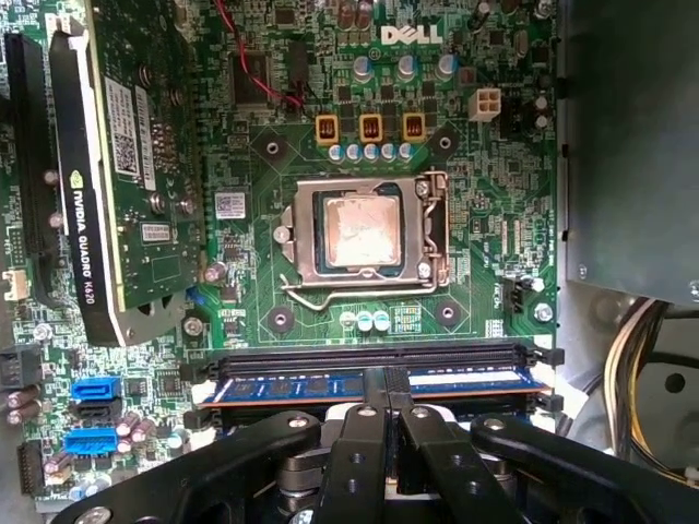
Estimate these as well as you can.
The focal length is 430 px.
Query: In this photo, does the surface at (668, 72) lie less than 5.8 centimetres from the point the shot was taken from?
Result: nope
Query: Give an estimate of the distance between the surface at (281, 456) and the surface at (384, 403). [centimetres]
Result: 4.4
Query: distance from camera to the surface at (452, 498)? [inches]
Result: 3.1
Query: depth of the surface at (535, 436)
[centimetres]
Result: 10.5
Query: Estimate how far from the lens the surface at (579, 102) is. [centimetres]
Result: 18.6
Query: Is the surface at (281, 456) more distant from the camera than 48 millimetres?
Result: yep
